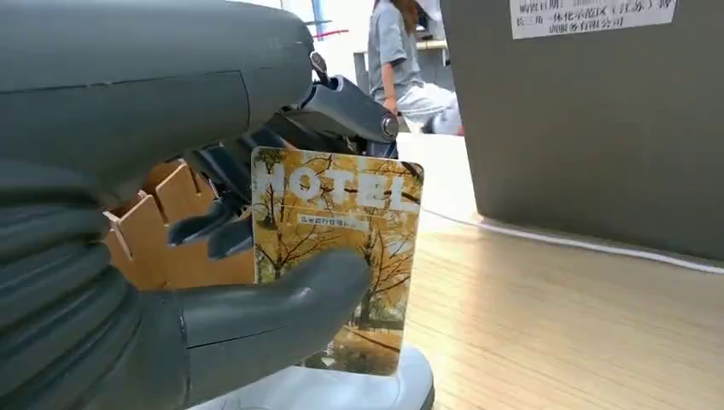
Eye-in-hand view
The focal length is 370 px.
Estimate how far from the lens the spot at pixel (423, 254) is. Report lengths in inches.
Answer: The spot at pixel (423, 254) sits about 11.0 in away.
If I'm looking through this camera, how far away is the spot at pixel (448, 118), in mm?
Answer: It's roughly 1776 mm from the lens.
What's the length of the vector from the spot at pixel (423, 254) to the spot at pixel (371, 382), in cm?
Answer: ~13.5 cm
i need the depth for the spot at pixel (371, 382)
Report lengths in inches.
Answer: 6.1 in or so.
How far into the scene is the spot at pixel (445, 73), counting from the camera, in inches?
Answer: Roughly 86.6 in.
